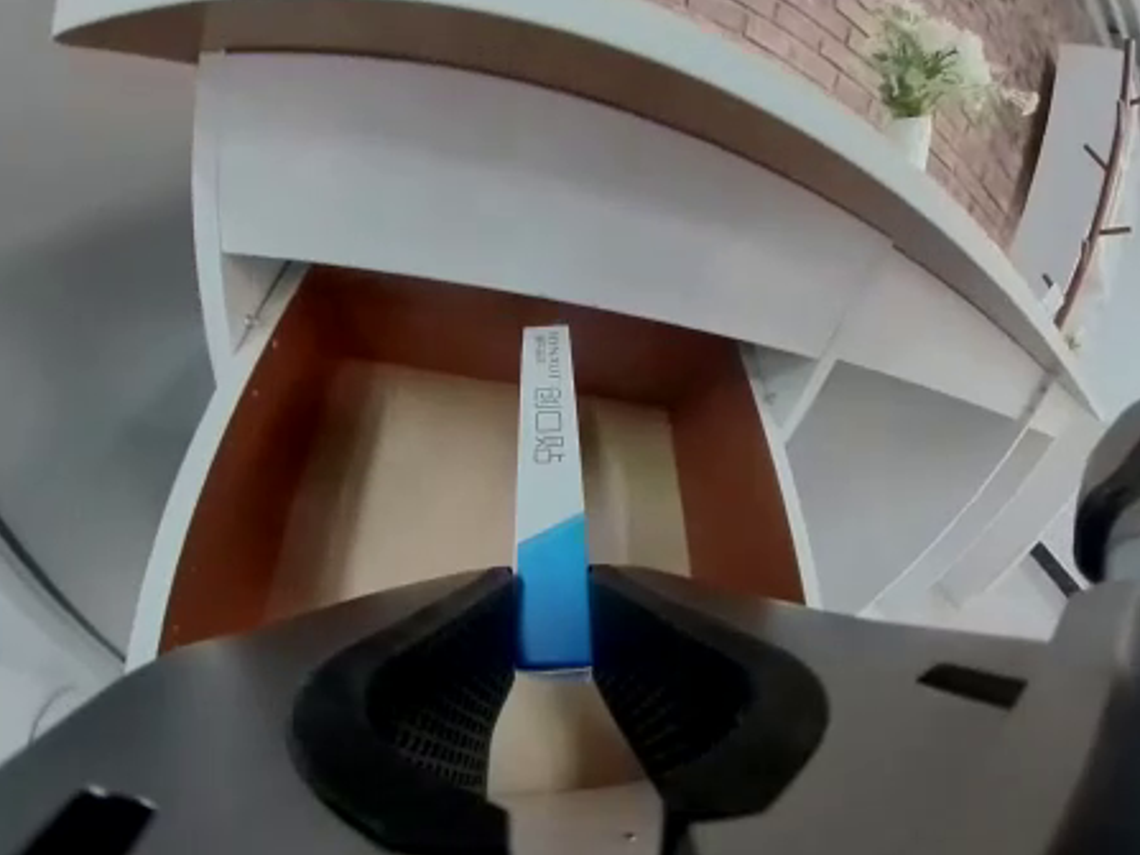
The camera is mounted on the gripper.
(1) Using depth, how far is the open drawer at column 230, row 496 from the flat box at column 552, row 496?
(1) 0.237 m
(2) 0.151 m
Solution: 2
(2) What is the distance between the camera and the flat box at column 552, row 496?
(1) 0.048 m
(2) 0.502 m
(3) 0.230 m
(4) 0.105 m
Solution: 4
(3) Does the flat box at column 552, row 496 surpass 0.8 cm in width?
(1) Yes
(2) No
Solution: 1
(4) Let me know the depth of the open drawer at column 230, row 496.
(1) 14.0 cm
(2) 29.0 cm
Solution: 1
